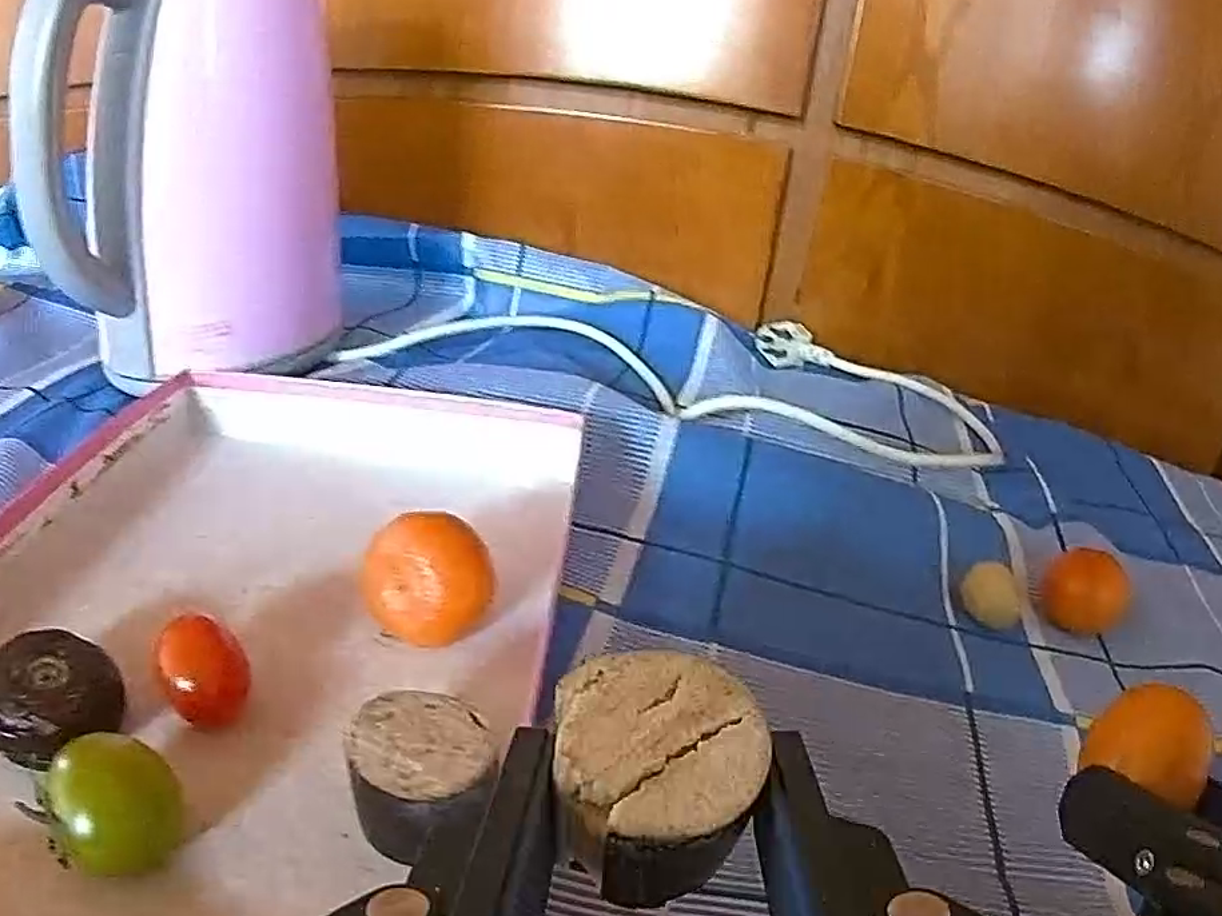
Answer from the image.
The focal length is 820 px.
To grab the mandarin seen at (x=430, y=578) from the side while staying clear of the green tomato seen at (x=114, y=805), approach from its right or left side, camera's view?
right

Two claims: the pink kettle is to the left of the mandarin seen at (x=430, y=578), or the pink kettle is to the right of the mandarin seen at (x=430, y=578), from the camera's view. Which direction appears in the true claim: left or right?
left

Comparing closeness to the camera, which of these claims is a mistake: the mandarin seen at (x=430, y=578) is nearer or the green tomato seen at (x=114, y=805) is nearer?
the mandarin is nearer

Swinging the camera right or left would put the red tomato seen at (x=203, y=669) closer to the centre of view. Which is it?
left

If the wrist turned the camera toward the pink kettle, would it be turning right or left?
left

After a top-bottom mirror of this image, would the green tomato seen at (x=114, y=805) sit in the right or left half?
left

